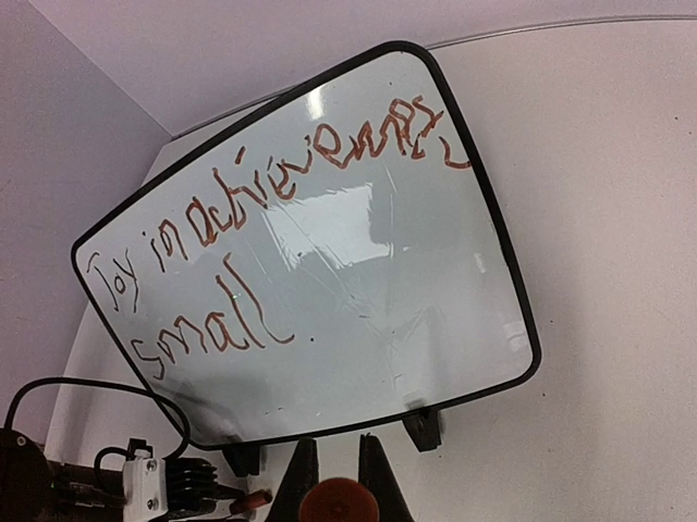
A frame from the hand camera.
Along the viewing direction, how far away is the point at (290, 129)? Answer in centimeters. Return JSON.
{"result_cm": 18.5}
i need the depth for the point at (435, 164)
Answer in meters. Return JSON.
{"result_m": 0.177}
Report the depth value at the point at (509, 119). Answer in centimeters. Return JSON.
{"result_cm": 33.6}
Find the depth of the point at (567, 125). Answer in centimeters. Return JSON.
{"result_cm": 29.8}
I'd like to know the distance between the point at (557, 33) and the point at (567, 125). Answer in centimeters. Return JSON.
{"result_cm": 18.4}
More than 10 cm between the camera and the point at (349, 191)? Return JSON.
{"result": true}
